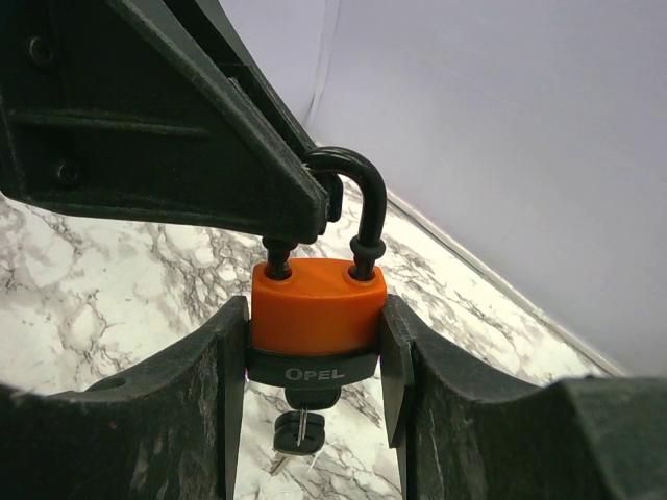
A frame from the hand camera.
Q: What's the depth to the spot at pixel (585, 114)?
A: approximately 519 mm
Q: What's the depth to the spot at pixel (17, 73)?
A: approximately 96 mm
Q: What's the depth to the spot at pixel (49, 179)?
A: approximately 109 mm
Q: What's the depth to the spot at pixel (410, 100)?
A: approximately 699 mm
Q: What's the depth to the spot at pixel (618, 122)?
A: approximately 496 mm
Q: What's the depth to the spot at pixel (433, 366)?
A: approximately 82 mm
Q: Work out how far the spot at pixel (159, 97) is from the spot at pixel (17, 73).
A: approximately 33 mm
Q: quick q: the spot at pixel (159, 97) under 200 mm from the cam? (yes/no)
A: yes
